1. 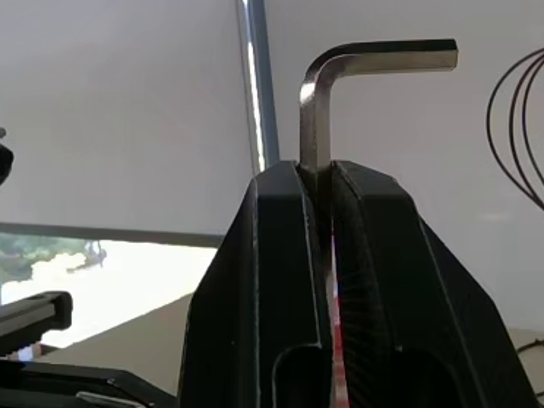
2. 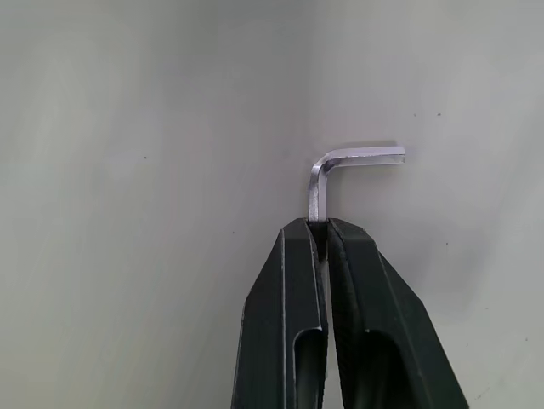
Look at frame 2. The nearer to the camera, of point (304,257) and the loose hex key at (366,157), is point (304,257).
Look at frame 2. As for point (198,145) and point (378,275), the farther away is point (198,145).
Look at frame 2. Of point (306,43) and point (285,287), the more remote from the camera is point (306,43).
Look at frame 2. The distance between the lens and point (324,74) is 10 centimetres.
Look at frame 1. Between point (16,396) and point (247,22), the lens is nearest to point (16,396).
